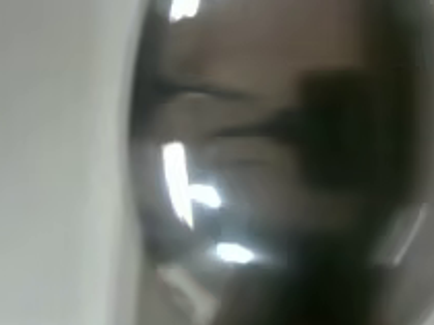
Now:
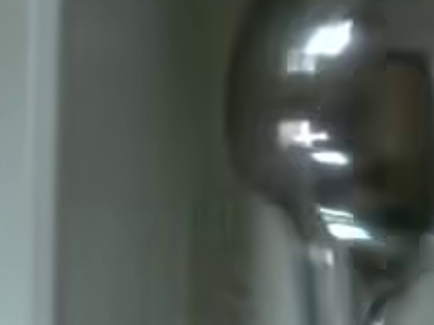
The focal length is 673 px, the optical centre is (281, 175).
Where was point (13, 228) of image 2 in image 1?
[62, 231]
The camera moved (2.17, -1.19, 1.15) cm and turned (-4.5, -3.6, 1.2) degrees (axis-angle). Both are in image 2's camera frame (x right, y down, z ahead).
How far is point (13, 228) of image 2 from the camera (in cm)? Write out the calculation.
Same point in image 1: (62, 231)
Lens distortion: small
Corrected for the turn = (62, 231) rotated by (4.5, 3.6, -1.2) degrees = (109, 182)
Parallax in x = 109 - 13 = 96 px
Pixels from centre = 109 - 281 = -172 px
Depth = (focal length * move right - pixels from centre * move ahead) / parallax = (673 * 2.17 - (-172) * 1.15) / 96 = (1460.41 - (-197.8)) / 96 = 1658.21 / 96 = 17.3 cm
